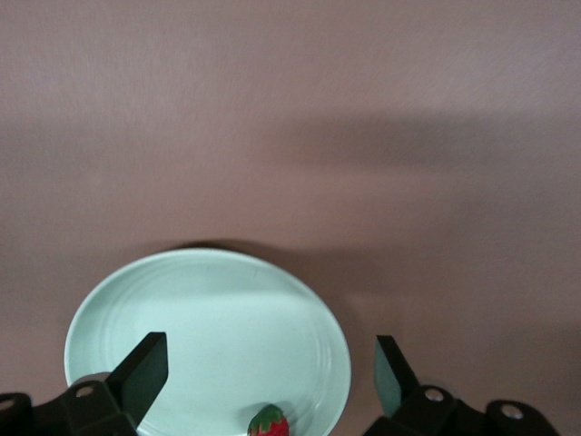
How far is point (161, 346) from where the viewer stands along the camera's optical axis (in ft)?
0.478

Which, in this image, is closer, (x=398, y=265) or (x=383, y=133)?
(x=383, y=133)

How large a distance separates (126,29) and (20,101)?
0.263ft

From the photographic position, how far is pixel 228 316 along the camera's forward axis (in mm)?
256

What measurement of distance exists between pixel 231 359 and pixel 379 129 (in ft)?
0.645

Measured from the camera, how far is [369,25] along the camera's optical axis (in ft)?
0.671

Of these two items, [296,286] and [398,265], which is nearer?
[296,286]

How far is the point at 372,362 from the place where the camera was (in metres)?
0.275

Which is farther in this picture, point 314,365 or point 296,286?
point 314,365

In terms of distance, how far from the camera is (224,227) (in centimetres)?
23.9

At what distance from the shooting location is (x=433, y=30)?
206mm

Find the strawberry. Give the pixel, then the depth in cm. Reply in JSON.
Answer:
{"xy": [269, 423], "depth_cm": 26.6}

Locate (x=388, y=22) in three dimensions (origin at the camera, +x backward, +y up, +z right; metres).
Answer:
(-0.204, 0.117, 0.056)

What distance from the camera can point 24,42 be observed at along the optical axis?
0.667 ft

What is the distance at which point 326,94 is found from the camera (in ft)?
0.707

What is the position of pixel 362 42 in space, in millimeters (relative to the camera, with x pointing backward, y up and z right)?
(-207, 106, 41)

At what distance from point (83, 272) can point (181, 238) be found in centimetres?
7.5

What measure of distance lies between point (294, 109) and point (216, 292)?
135 mm
